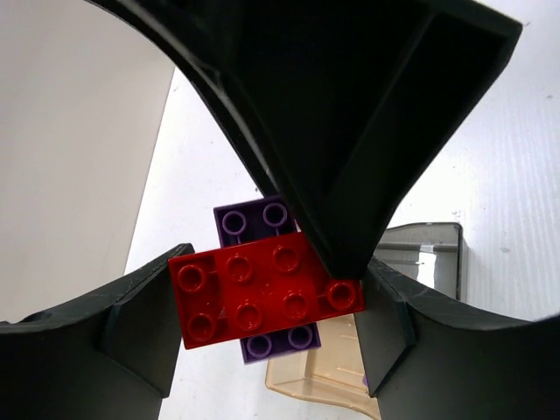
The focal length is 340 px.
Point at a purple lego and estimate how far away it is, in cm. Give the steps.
Location: (284, 341)
Endpoints: (242, 351), (318, 334)
Size in the image = √((318 - 242)² + (351 - 334)²) = 78 px
Physical size ≈ 2.8 cm
Distance from the camera = focal length · physical size / size in the image = 340 · 2.8 / 78 = 12.2 cm
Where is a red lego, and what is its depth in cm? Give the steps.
Location: (263, 286)
Endpoints: (257, 241), (275, 330)
Size in the image = √((275 - 257)² + (330 - 241)²) = 91 px
Physical size ≈ 3.1 cm
Distance from the camera = focal length · physical size / size in the image = 340 · 3.1 / 91 = 11.6 cm
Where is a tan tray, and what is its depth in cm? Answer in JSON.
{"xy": [325, 375], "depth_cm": 35.2}
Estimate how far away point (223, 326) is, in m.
0.12
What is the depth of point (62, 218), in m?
0.53
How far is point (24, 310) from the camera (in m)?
0.48
